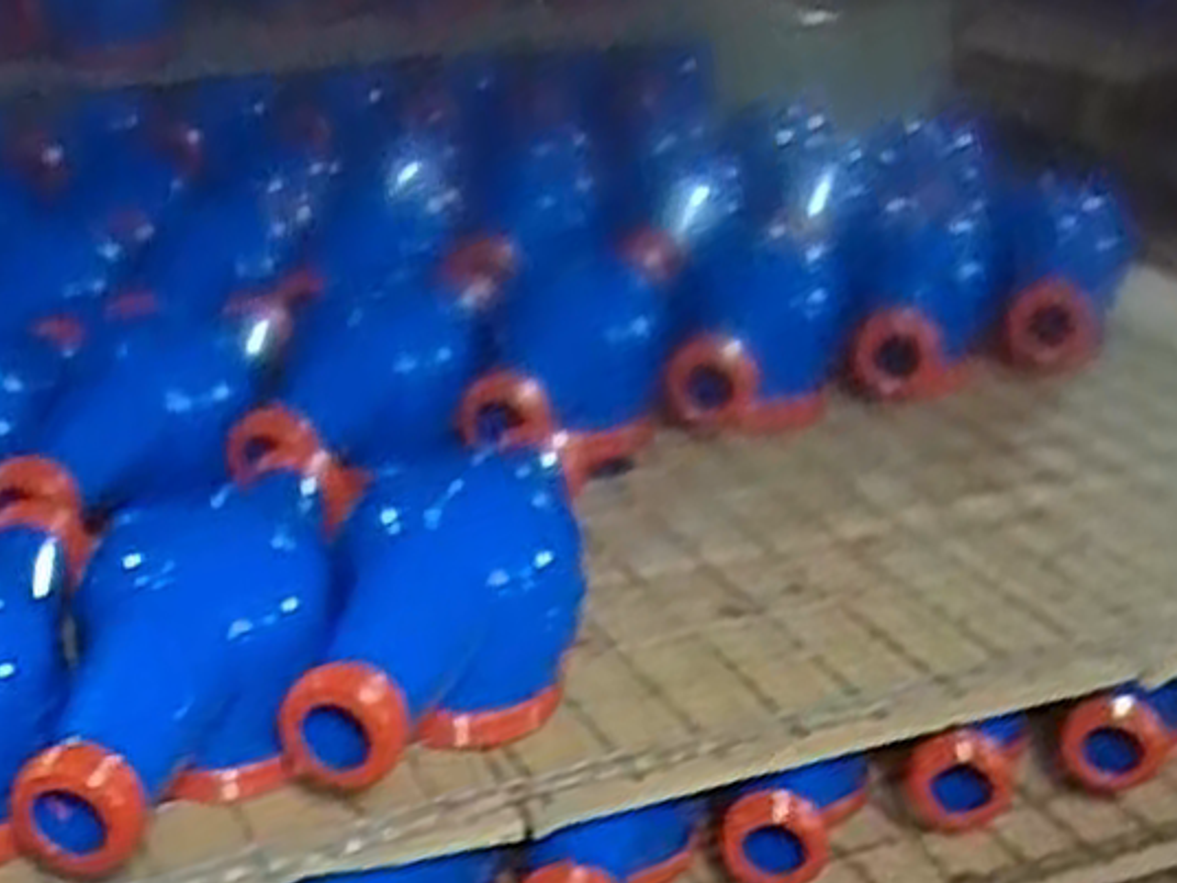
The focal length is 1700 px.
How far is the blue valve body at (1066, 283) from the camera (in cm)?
92.6
